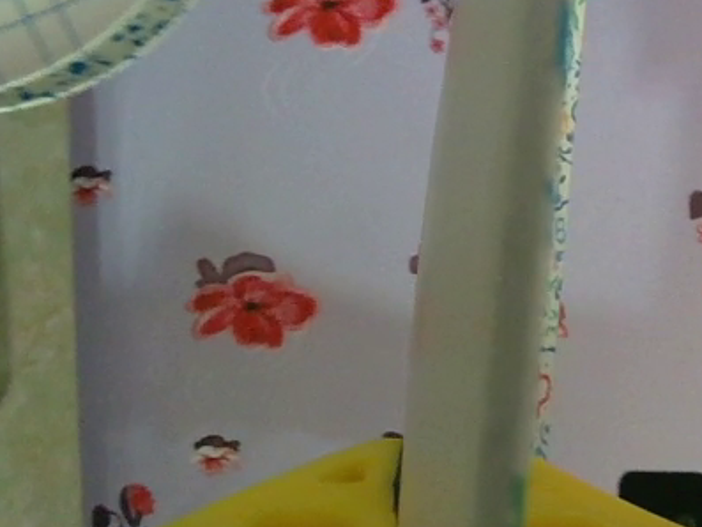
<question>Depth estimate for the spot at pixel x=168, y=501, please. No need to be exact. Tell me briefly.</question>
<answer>Approximately 661 mm.</answer>
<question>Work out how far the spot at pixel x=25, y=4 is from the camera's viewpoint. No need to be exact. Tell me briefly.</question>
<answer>279 mm.</answer>
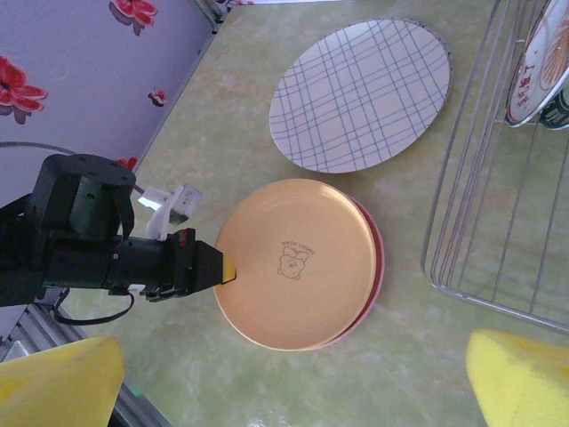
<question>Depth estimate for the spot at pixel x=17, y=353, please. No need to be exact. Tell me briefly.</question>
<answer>Approximately 645 mm.</answer>
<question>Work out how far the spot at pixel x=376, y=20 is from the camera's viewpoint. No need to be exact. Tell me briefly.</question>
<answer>507 mm.</answer>
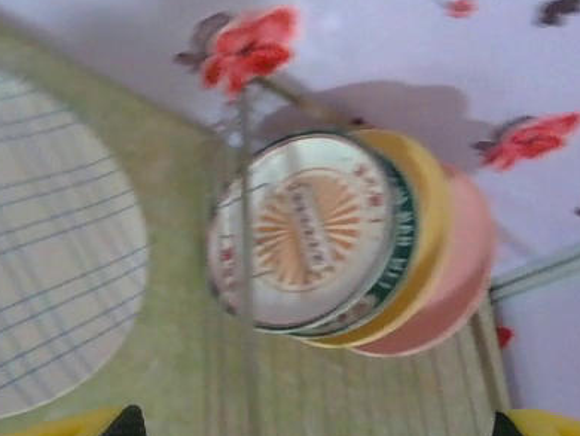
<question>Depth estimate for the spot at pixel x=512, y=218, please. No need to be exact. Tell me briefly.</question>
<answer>Approximately 773 mm.</answer>
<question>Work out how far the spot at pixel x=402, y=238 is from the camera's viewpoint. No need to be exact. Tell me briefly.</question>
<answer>471 mm.</answer>
